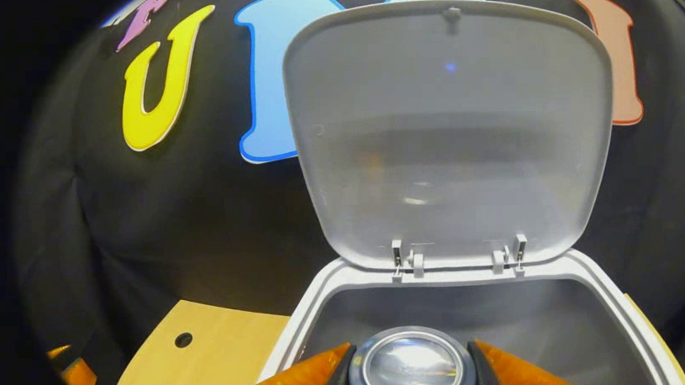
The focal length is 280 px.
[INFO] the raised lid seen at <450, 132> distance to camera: 13.8cm
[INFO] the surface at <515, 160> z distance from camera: 13.2cm
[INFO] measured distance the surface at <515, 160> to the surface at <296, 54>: 14.7cm
